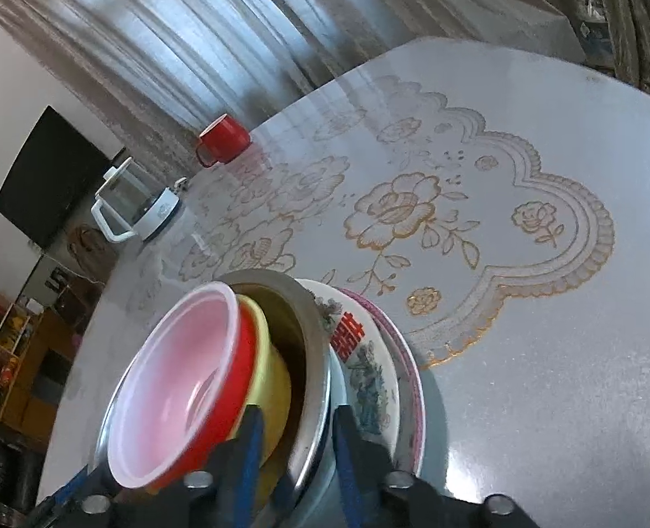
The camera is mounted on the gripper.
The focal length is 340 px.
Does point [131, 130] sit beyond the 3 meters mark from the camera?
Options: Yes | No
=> No
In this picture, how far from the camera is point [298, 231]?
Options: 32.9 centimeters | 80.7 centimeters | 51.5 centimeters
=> 32.9 centimeters
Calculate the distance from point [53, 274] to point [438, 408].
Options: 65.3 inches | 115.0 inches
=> 115.0 inches
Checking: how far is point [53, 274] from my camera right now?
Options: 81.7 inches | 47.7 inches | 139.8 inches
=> 81.7 inches
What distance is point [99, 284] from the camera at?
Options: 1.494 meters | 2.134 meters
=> 2.134 meters
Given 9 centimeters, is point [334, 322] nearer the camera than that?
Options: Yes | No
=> No
